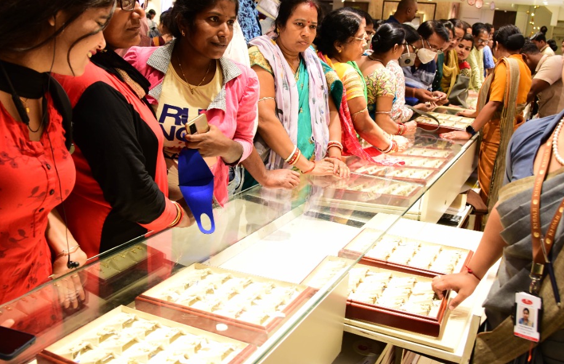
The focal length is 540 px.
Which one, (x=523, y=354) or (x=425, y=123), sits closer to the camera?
(x=523, y=354)

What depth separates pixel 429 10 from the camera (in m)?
25.6

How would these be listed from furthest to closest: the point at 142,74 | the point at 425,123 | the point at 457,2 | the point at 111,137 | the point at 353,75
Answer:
the point at 457,2 > the point at 425,123 > the point at 353,75 > the point at 142,74 > the point at 111,137

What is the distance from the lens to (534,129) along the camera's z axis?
1563 mm

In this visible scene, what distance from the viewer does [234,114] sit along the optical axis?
218cm

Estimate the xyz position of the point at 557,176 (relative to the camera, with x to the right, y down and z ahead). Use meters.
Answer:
(0.71, -0.01, 1.41)

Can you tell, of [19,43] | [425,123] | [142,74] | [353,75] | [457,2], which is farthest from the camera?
[457,2]

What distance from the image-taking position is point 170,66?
6.80 feet

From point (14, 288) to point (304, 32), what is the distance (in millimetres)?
1858

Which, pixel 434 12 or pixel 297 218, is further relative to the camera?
pixel 434 12

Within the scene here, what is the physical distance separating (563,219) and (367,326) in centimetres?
78

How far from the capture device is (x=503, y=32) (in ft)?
18.0

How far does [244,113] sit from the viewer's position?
224 centimetres

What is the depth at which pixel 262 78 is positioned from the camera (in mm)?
2596

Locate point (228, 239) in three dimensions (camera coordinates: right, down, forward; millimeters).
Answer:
(-182, 193, 1800)

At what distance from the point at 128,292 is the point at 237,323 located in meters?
0.31

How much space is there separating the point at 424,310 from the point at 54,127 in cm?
136

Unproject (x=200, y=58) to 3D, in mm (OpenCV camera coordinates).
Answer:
(-319, -482, 2078)

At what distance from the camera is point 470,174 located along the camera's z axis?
5.95m

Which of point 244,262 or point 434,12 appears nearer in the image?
point 244,262

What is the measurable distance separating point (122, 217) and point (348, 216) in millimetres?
835

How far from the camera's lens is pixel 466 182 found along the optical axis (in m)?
6.03

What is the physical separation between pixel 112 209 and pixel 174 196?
1.15 feet
